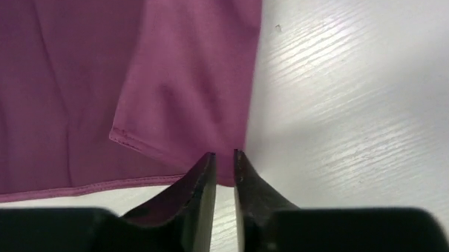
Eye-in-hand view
The purple napkin at (97, 15): how far in front of the fingers, along the direction the hand points? [millimeters] A rough figure will do. Say it as you would aloud.
Answer:
One hundred twenty-six millimetres
Is the purple napkin at (97, 15) positioned to the left or right of the gripper in this frame?
Answer:
Left
